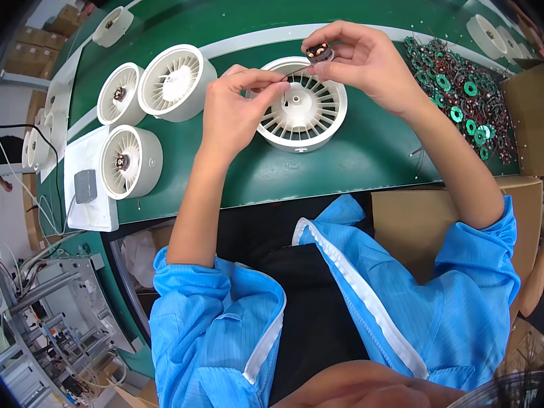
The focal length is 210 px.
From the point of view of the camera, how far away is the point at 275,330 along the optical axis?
0.704ft

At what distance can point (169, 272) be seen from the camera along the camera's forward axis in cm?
27.9

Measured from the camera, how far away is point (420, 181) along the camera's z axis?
1.001ft

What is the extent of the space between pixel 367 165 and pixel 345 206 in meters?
0.143

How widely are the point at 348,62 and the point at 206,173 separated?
221mm

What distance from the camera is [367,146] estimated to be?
12.42 inches

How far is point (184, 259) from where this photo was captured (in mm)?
307

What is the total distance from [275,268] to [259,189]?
147 mm

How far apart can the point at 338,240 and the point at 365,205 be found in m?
0.191

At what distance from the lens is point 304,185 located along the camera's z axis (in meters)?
0.332

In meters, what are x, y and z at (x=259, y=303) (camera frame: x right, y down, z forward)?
(-0.019, 0.148, 0.286)

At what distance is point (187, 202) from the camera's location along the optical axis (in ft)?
0.897

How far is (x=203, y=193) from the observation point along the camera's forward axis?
260mm

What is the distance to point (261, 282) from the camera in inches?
13.59

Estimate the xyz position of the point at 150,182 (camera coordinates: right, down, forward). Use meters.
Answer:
(-0.230, -0.043, 0.347)

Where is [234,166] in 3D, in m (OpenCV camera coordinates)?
(-0.065, -0.065, 0.355)

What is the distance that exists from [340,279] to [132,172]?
1.290ft
